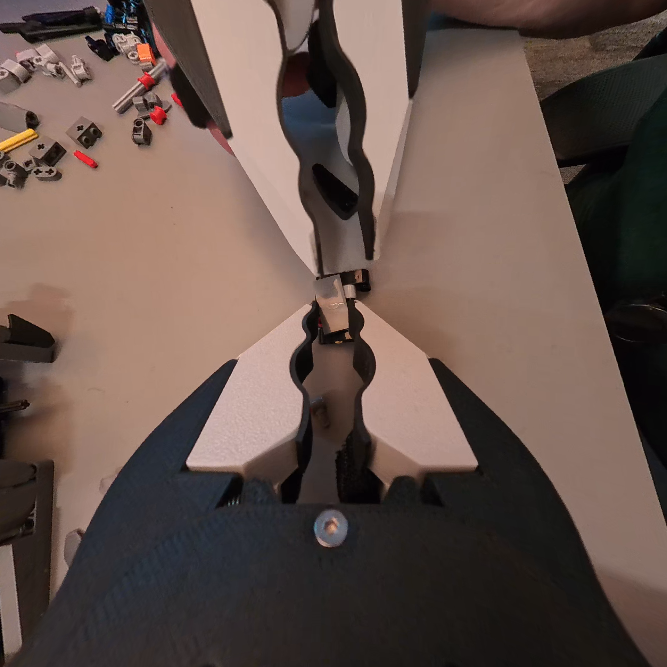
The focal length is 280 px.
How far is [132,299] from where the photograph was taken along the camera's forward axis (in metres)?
0.17

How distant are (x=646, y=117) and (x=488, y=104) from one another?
0.10m

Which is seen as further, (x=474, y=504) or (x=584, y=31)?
(x=584, y=31)

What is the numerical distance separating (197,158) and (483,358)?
8.81 inches

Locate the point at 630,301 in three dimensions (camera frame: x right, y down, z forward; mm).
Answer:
(170, -18, 161)

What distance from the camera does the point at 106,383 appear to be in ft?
0.51

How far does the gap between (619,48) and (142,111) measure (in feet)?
6.61

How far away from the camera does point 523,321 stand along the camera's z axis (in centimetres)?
16.7

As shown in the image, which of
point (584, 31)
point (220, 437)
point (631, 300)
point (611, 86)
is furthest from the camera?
point (611, 86)

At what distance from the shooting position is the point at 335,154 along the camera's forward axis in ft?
0.63

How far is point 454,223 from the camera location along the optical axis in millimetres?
181

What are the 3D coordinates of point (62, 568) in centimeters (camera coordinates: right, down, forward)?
(-13.2, 11.4, 13.6)

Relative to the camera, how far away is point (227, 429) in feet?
0.23

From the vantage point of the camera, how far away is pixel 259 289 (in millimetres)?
169

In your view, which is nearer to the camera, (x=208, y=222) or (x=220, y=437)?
(x=220, y=437)

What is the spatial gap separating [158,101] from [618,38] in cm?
203.0

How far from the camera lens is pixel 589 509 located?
145mm
